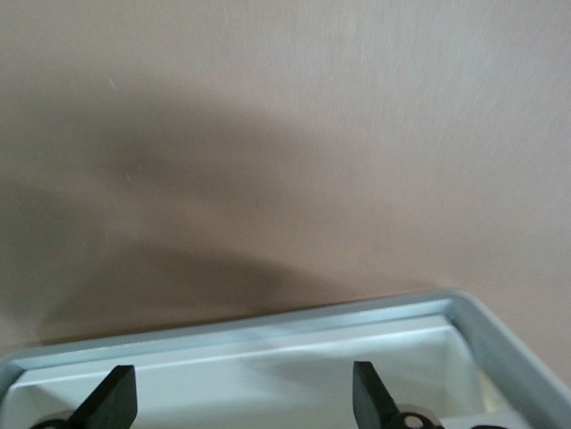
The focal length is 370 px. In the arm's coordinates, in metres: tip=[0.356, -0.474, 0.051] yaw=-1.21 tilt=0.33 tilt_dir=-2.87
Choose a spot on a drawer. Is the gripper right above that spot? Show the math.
Drawer: pixel (249, 332)
Spot straight below the gripper: (254, 298)
Gap right in the picture ~ -0.002 m
Gap up in the picture ~ -0.012 m
Picture right, in the arm's axes = (cos(yaw), sin(yaw)) = (cos(-1.21), sin(-1.21)) = (0.353, -0.936)
Picture up, in the arm's axes = (-sin(yaw), cos(yaw)) = (0.936, 0.353)
Move = gap right * picture right + gap up * picture up = -0.002 * (0.353, -0.936) + (-0.012) * (0.936, 0.353) = (-0.012, -0.002) m
Goal = tip + move = (0.356, -0.474) + (-0.012, -0.002) = (0.344, -0.476) m
Length of the move = sqrt((-0.012)**2 + (-0.002)**2) = 0.012 m
Lined up (within 0.02 m)? 0.012 < 0.02, so yes
